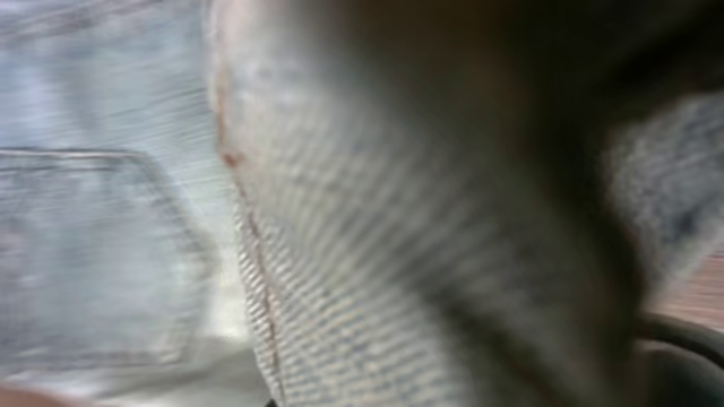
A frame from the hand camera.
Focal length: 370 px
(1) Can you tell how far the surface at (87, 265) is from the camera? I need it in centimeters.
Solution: 22.3
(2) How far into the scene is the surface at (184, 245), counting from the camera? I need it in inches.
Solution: 7.8
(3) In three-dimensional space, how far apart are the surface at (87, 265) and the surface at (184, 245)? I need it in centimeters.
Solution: 7.9
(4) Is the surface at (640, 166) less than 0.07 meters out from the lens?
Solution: No
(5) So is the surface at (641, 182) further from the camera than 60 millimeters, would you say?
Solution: Yes
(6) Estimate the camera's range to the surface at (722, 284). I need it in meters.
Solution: 0.154
